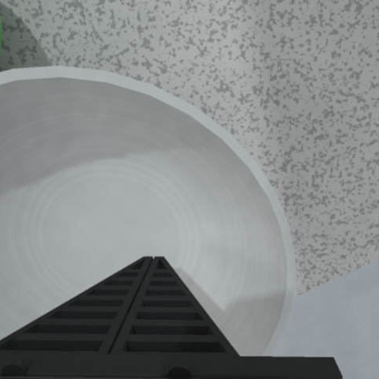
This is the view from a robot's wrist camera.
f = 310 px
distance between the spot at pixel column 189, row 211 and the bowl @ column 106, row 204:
37 millimeters
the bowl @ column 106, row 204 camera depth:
142 millimeters
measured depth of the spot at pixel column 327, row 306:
969 millimeters
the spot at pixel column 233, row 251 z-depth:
135 millimeters
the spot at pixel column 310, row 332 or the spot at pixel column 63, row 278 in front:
The spot at pixel column 63, row 278
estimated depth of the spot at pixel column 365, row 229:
148 millimeters
